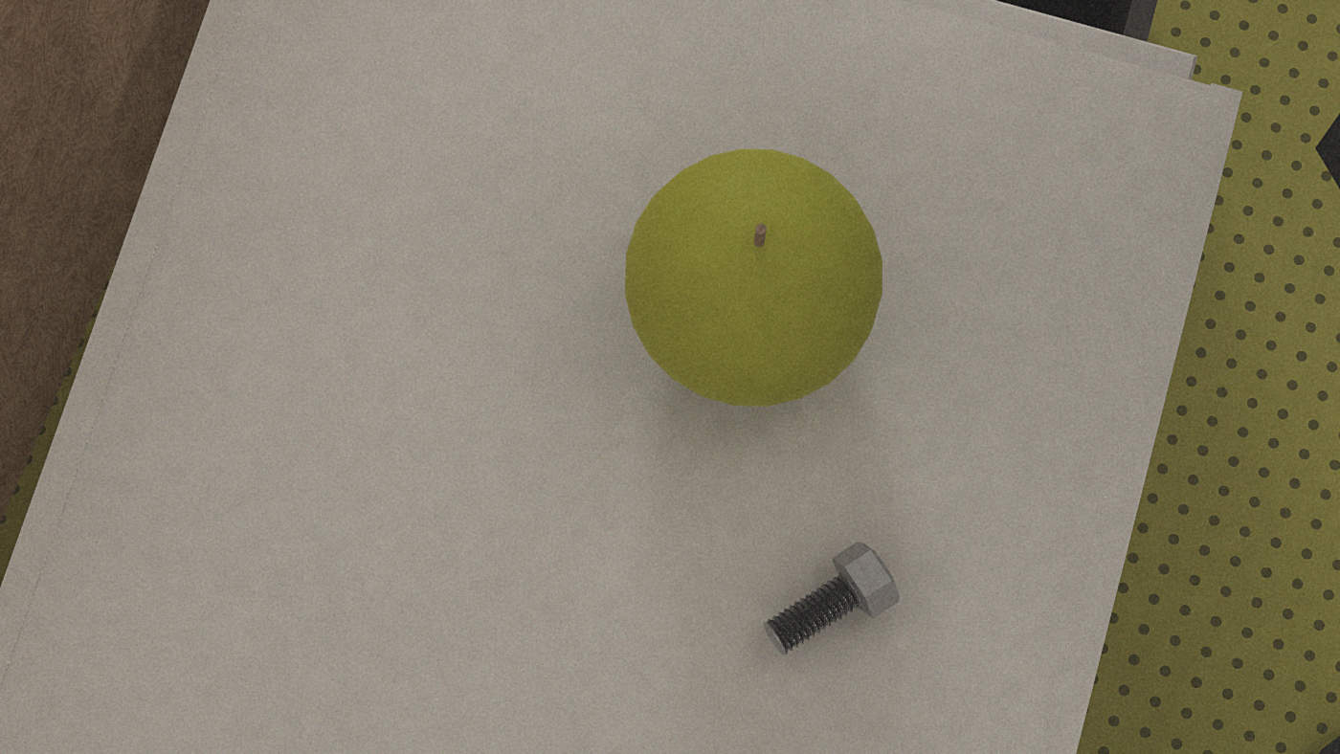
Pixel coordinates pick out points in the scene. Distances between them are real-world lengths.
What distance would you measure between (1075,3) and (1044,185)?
30.0 cm

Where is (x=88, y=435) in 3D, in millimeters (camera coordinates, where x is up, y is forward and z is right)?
(-15, 709, -146)

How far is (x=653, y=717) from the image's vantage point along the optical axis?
27.29 inches

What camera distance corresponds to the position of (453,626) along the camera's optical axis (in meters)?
0.698

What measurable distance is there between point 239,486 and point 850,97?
0.611 ft

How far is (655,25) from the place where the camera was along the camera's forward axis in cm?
74.0

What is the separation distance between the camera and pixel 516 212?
72.6cm

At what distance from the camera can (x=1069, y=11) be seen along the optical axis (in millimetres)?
1018

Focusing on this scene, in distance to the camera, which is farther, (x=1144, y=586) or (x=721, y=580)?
(x=1144, y=586)

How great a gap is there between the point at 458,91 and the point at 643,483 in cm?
11.5

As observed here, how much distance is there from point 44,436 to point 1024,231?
0.404 m

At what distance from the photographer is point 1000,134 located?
28.90 inches

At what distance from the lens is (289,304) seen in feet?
2.358

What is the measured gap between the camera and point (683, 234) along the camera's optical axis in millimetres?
669

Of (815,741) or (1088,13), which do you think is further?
(1088,13)

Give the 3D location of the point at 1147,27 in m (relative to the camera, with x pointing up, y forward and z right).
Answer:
(0.113, 0.916, 0.154)
